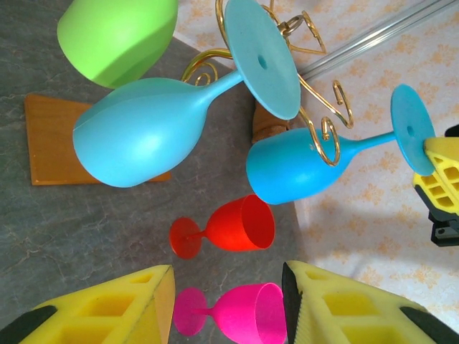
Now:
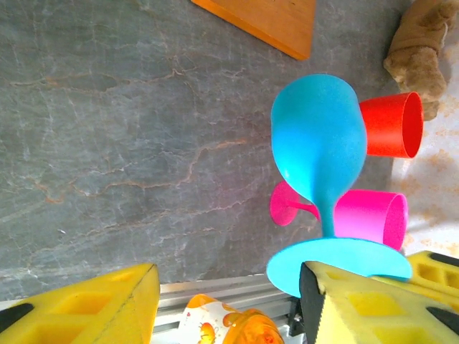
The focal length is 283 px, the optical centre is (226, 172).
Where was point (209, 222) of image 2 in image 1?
out of view
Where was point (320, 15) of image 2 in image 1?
hidden
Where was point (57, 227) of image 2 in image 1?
out of view
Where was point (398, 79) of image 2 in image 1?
hidden
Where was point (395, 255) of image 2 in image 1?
moved
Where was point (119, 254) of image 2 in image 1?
out of view
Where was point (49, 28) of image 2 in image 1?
out of view
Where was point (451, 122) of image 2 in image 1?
hidden
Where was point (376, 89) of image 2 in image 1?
hidden
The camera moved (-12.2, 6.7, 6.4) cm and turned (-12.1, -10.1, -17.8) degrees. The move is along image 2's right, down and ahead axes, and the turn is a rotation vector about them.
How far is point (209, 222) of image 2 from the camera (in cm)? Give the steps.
Same point in image 1: out of view, so can't triangulate
Estimated depth ≈ 36.3 cm
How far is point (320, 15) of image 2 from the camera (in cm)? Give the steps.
Same point in image 1: hidden, so can't triangulate
Estimated depth ≈ 48.6 cm
